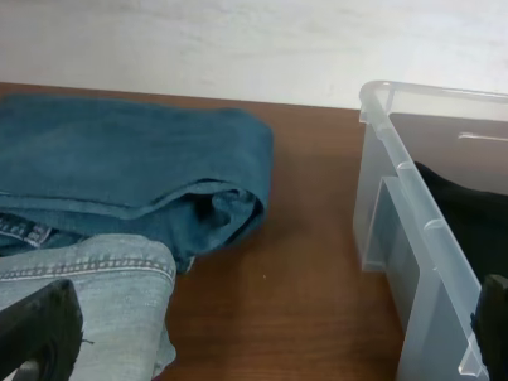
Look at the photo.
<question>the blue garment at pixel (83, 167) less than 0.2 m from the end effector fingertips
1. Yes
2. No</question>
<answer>2. No</answer>
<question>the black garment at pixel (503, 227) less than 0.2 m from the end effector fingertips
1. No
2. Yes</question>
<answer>1. No</answer>
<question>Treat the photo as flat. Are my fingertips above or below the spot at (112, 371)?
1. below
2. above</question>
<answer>2. above</answer>
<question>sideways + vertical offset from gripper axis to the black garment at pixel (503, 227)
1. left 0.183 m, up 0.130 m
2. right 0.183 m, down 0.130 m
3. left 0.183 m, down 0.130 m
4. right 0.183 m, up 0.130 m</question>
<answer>2. right 0.183 m, down 0.130 m</answer>
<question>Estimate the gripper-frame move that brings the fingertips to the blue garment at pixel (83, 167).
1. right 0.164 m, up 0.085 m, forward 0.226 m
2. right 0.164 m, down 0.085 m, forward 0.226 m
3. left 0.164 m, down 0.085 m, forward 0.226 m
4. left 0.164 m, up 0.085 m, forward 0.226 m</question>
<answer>3. left 0.164 m, down 0.085 m, forward 0.226 m</answer>
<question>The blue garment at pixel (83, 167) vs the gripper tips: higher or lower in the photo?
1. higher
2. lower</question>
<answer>1. higher</answer>
